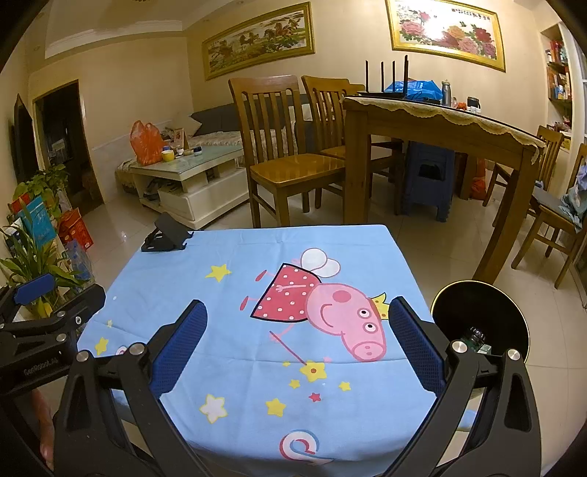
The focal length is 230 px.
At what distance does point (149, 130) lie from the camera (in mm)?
1579

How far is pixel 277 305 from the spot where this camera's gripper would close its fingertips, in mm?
223

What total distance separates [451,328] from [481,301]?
3.73 inches

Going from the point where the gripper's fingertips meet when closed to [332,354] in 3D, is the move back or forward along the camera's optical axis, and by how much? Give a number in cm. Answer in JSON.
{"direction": "forward", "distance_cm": 13.1}

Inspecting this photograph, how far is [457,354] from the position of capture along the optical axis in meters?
0.06

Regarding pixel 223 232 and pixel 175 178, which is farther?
pixel 175 178

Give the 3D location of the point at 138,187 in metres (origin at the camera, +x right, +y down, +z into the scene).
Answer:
(-1.606, -0.492, 1.852)

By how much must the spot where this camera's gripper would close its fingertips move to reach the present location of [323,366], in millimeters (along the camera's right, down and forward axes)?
(32, 126, 118)

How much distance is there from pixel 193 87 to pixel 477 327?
4.33m

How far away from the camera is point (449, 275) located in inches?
37.47

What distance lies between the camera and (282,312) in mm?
326

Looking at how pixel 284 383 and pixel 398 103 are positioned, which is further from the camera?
pixel 398 103

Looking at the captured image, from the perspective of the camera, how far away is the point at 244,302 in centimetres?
35.0

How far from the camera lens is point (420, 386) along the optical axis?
0.654ft

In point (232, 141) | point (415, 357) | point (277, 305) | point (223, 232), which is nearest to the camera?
point (415, 357)

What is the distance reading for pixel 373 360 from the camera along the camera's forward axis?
24.4cm

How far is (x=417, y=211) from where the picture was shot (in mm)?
1499

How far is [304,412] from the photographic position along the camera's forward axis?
19.5 centimetres

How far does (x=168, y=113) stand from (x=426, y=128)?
370.0 centimetres

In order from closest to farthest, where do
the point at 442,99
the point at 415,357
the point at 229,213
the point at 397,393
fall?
the point at 415,357 → the point at 397,393 → the point at 442,99 → the point at 229,213

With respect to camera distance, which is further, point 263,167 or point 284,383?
point 263,167

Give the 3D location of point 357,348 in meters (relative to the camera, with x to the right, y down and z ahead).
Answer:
(0.080, 0.148, 0.264)

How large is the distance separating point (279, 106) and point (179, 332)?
1344mm

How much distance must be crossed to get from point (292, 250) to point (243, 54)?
123.29 inches

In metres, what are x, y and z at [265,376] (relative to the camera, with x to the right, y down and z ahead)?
(-0.038, 0.175, 0.240)

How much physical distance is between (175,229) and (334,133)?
4.057 feet

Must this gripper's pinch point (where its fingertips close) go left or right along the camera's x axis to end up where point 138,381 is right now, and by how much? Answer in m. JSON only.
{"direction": "left", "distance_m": 0.050}
